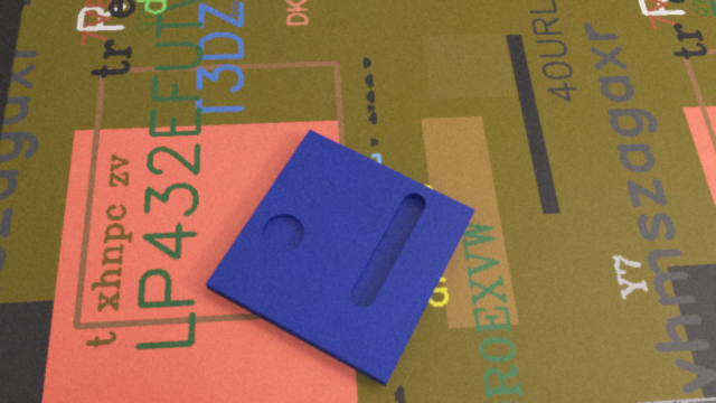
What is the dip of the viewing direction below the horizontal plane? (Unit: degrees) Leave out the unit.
64
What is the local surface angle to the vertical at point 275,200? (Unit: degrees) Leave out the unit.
90
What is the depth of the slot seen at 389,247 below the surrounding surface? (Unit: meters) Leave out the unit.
0.006
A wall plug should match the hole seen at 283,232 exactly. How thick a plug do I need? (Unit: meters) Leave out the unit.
0.022
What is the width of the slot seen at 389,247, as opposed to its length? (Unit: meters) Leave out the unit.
0.013
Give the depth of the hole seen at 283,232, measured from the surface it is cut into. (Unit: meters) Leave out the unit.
0.004
